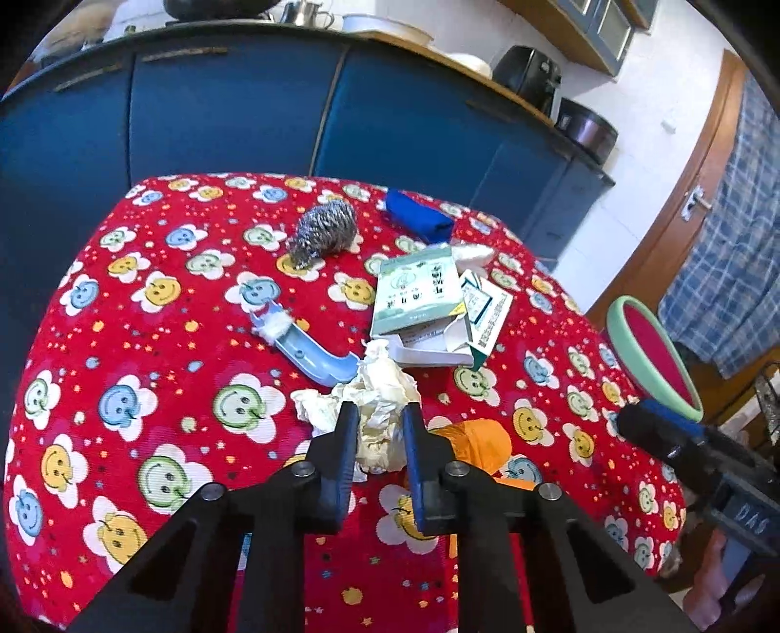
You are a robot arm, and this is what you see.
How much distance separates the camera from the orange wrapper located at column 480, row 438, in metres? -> 0.137 m
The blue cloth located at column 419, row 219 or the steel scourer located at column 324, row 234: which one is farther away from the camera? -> the blue cloth
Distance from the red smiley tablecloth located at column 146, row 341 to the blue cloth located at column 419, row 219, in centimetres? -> 26.6 cm
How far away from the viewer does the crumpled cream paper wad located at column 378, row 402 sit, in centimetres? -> 12.4 cm
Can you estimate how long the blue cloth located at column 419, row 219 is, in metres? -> 0.080 m
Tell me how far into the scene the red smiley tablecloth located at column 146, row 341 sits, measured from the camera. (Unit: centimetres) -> 14.2 cm
